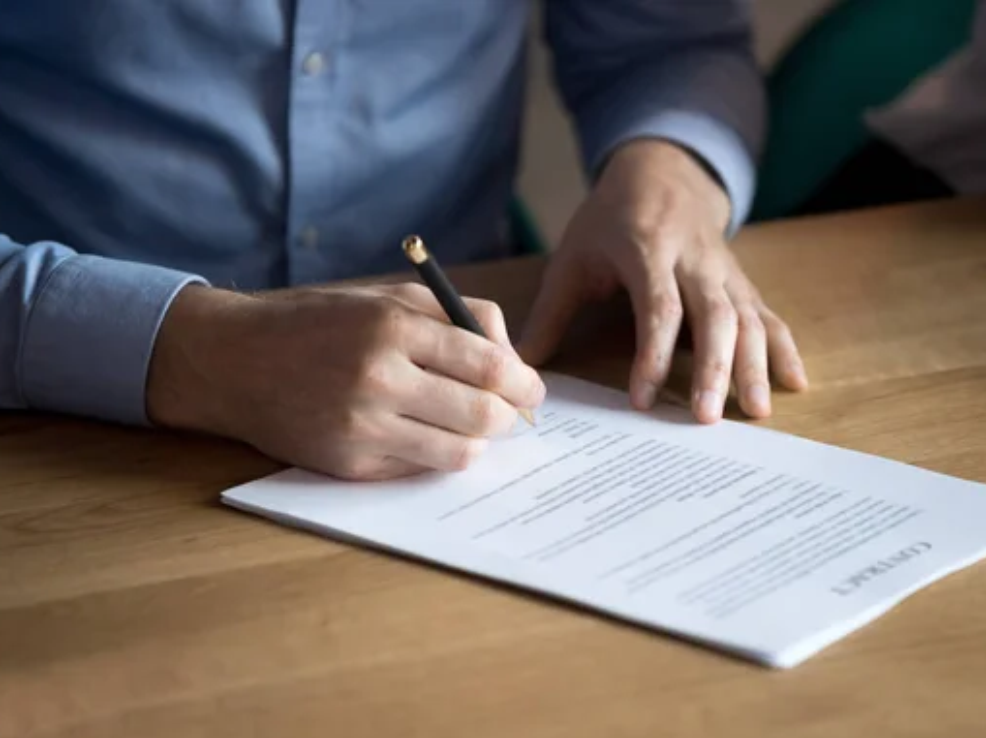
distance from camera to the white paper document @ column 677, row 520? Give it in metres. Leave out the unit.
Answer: 1.042
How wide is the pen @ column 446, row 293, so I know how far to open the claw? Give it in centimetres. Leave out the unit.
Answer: 0.9
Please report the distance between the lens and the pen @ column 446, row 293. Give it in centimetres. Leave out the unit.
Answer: 112.0
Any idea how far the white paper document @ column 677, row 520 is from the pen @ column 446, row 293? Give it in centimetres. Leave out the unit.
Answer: 16.1
